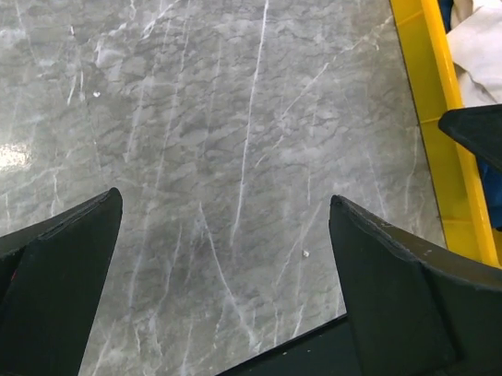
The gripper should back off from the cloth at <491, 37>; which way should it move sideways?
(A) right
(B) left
(B) left
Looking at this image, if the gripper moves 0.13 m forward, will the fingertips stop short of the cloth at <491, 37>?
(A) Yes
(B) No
(A) Yes
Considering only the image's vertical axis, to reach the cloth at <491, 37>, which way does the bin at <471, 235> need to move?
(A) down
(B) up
(B) up
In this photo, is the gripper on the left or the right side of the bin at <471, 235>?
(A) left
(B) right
(A) left
